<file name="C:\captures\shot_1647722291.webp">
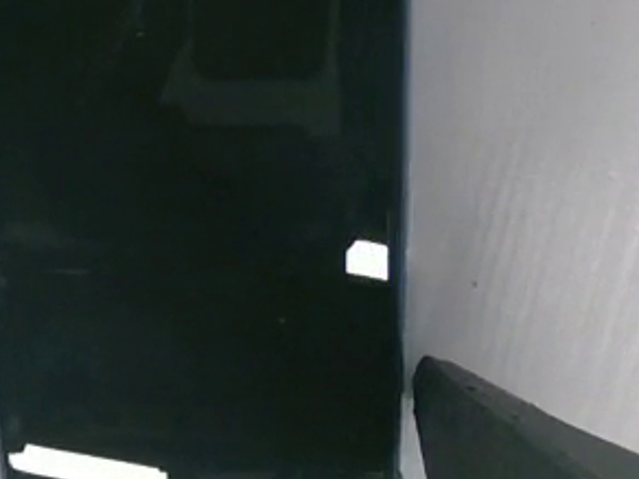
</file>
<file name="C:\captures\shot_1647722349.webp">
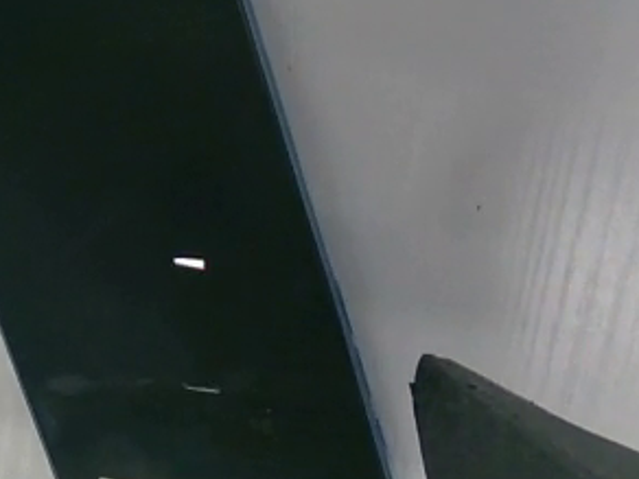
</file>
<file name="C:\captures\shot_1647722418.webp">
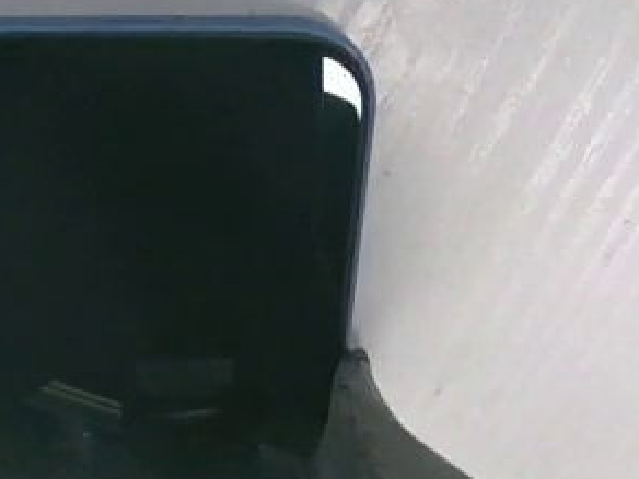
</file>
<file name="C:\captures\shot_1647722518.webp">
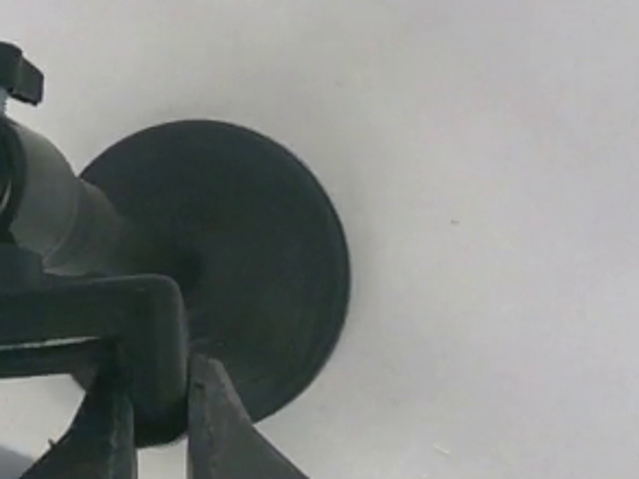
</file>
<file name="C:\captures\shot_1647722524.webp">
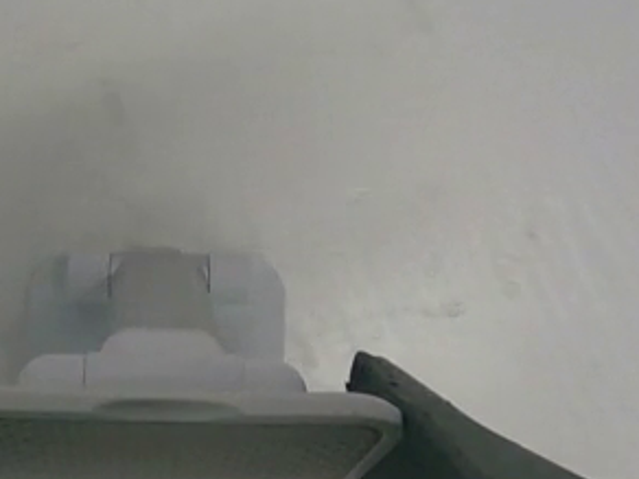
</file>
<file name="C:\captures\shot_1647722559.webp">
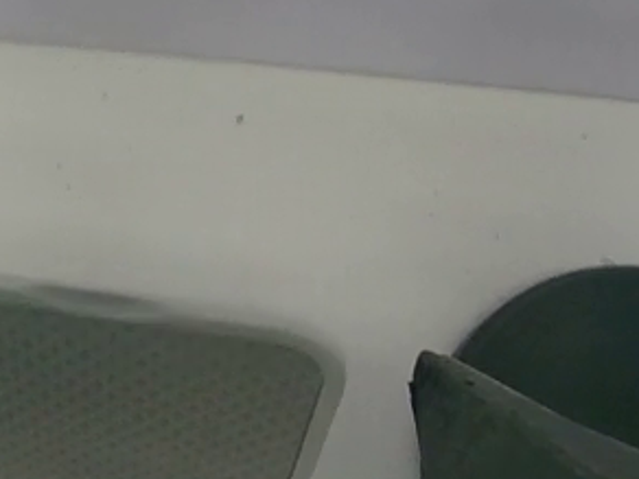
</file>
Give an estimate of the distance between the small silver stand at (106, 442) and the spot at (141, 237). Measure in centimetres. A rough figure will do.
Roughly 11 centimeters.
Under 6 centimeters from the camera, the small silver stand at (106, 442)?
No.
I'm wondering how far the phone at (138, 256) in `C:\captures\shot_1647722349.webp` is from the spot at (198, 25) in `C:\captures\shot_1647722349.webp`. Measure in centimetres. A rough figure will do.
Roughly 5 centimeters.
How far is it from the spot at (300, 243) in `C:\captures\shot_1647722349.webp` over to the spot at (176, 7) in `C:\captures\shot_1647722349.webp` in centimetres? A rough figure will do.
Roughly 5 centimeters.
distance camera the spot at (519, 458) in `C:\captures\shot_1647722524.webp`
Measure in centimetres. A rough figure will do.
Roughly 10 centimeters.
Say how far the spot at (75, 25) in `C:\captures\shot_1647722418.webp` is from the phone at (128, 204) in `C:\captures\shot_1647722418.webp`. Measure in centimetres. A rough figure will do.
Roughly 3 centimeters.
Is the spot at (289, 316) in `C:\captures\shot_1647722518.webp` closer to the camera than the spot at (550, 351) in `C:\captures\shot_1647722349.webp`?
No.
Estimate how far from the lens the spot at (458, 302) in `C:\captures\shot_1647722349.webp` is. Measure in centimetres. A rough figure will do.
Roughly 18 centimeters.
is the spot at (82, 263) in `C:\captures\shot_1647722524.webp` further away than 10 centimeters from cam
Yes.
